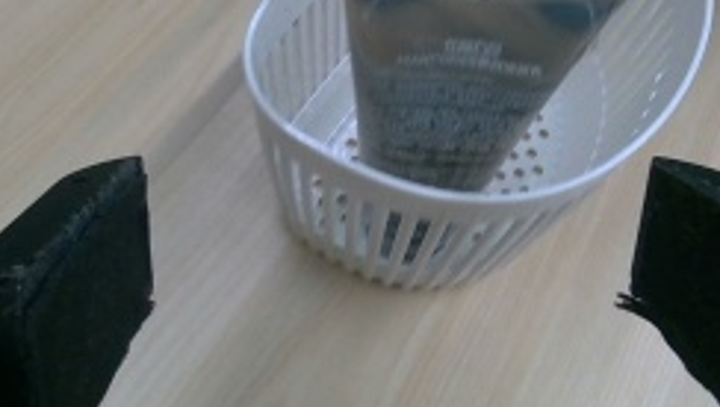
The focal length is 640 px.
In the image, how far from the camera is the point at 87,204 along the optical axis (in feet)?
0.260

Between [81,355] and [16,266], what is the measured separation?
1.5 centimetres

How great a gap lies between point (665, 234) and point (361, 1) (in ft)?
0.256

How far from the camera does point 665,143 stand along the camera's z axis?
290mm

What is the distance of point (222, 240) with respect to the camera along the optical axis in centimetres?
25.8

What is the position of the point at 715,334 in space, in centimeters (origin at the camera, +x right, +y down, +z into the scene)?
(4.6, 1.7, 8.6)

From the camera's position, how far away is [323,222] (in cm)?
21.9

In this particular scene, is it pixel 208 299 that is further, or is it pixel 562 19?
pixel 208 299

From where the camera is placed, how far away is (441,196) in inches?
6.34

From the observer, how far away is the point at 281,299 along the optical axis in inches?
9.84

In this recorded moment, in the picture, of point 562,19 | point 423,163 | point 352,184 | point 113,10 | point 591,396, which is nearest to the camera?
point 562,19

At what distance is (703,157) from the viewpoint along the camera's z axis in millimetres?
289

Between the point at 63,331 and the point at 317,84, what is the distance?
18.8cm

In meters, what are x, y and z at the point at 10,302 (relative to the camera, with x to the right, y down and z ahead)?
(-0.035, 0.010, 0.063)

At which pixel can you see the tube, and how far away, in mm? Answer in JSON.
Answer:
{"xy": [464, 78], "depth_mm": 157}

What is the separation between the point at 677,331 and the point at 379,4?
0.086m

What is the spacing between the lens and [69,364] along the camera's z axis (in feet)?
0.241

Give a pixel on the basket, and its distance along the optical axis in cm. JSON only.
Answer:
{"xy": [600, 78], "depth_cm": 26.2}

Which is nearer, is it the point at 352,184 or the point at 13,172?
the point at 352,184
